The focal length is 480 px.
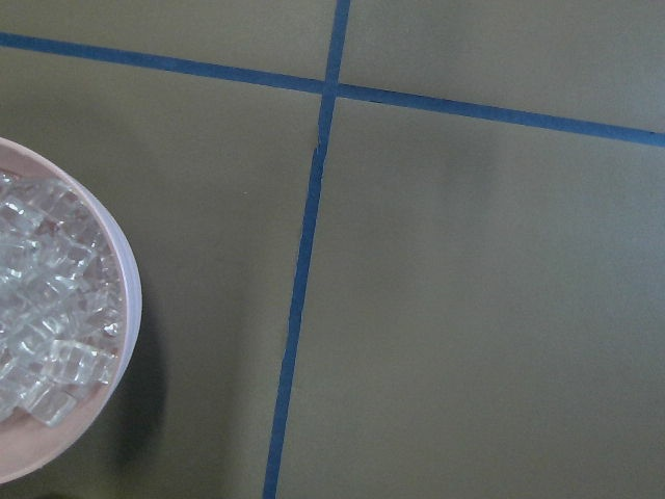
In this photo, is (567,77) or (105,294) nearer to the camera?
(105,294)

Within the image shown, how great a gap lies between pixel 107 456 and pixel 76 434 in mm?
101

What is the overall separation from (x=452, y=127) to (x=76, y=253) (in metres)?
0.278

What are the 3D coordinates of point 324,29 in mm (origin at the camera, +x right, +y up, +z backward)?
(-7, 164, -361)

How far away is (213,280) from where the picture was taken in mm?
364

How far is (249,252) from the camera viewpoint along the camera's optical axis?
0.365 m

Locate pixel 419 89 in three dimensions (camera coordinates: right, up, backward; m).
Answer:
(0.065, 0.120, -0.363)

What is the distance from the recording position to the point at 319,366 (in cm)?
36.8

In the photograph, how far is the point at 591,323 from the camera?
371 mm

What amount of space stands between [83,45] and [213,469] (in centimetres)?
33.5

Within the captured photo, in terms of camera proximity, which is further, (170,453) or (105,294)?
(170,453)

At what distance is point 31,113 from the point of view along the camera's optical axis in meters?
0.359

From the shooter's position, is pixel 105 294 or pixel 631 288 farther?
pixel 631 288

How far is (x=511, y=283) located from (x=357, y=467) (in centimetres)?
18.4

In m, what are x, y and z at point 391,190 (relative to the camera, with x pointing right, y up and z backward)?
(0.044, 0.043, -0.365)

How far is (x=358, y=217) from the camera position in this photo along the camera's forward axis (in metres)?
0.365

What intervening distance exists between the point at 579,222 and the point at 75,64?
39.9 cm

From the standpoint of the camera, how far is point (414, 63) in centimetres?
36.3

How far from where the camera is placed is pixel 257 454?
36.8 cm

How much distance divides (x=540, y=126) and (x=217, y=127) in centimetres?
24.5

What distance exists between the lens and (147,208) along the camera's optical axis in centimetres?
36.2
